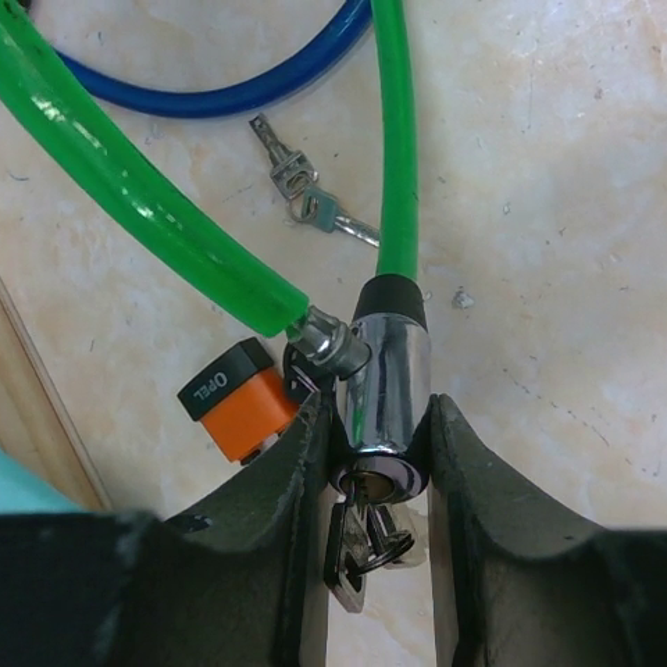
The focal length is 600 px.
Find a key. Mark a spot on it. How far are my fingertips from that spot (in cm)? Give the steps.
Where the fingertips would meet: at (383, 411), depth ≈ 14.9 cm
Key: at (293, 174), depth ≈ 25.9 cm
Forward = object depth − fingertip depth = 25.9 − 14.9 = 11.0 cm
Right of the fingertips ≈ -3.9 cm
Down from the fingertips ≈ -8.8 cm
Total distance = √(forward² + right² + down²) = √(11.0² + (-3.9)² + (-8.8)²) = 14.6 cm
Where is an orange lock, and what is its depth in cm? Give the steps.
Position in the image: (232, 396)
Opposite edges: (207, 432), (276, 370)
Span in pixels = √((276 − 207)² + (432 − 370)²) = 93 px
Real span ≈ 4.3 cm
Depth = focal length × real span ÷ span in pixels = 600 × 4.3 ÷ 93 = 27.7 cm
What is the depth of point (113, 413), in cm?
32.4
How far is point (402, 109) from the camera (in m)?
0.20
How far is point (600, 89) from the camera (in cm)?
21.2
